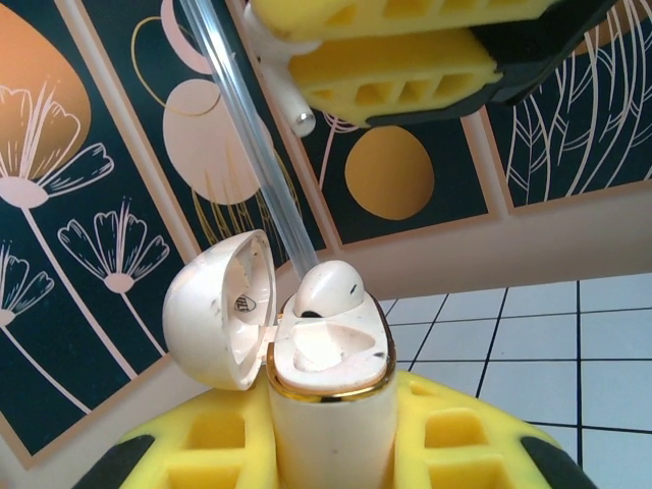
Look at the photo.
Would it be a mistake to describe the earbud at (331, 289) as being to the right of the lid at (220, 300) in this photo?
No
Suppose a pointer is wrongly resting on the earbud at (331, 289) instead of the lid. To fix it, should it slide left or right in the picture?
Left
